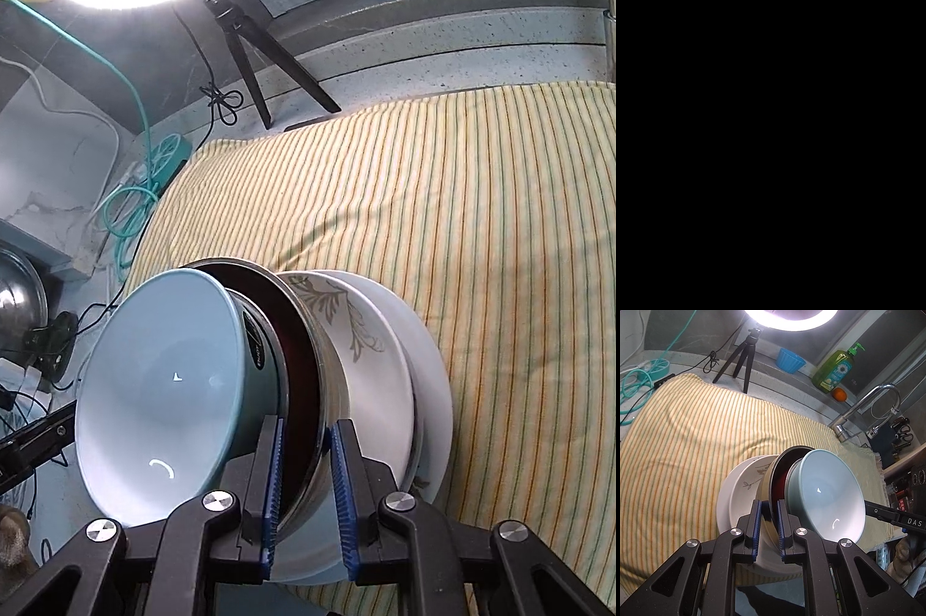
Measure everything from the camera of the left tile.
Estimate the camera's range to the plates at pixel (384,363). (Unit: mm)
191 millimeters
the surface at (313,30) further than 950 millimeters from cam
No
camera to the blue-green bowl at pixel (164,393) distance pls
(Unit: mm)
159 millimeters
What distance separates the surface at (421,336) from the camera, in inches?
7.9 inches
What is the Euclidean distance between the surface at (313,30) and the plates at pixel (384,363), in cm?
45.4 centimeters
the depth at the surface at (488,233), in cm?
22.6 centimeters
